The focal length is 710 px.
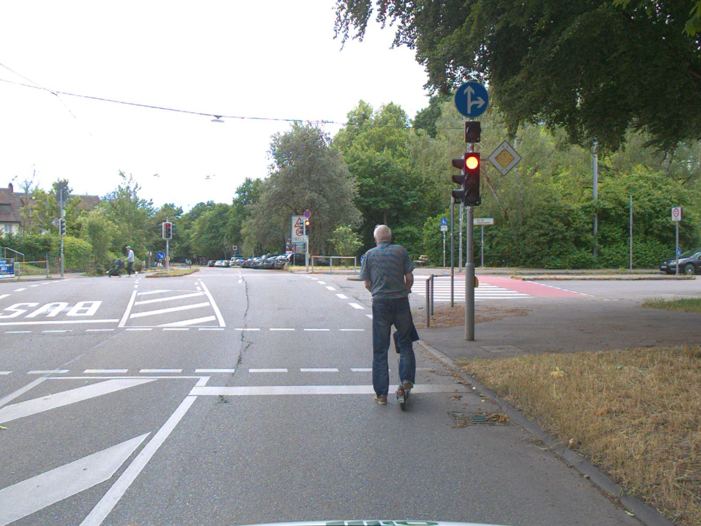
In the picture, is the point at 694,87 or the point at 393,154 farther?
the point at 393,154

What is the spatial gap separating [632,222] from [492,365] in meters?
37.9

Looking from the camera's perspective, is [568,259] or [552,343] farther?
[568,259]

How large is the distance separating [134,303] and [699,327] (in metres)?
14.2

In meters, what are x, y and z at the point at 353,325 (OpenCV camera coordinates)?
(0.07, 1.28, 15.23)

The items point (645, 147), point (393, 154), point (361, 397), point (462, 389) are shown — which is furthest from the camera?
point (393, 154)

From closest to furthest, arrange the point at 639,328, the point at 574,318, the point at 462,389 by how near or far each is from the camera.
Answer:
the point at 462,389 < the point at 639,328 < the point at 574,318

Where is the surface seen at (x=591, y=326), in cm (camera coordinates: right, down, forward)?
(464, 117, 1366)

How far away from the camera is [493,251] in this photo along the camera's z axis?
43.8 m

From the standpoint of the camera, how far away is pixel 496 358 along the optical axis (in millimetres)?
9575

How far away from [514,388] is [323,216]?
144 feet

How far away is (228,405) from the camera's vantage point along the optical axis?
7.23m

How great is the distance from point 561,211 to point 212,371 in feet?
120

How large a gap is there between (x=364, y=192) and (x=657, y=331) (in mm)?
48763

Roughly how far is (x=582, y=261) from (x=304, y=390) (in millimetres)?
37636

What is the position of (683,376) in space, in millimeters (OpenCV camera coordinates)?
(3210, 1043, 6861)

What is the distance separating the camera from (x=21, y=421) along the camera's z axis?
252 inches

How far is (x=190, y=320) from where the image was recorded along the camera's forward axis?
15761 mm

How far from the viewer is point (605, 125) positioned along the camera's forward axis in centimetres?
1602

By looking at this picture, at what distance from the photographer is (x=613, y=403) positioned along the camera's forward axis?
6080 millimetres

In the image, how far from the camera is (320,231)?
52379 mm

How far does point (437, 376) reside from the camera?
9228mm
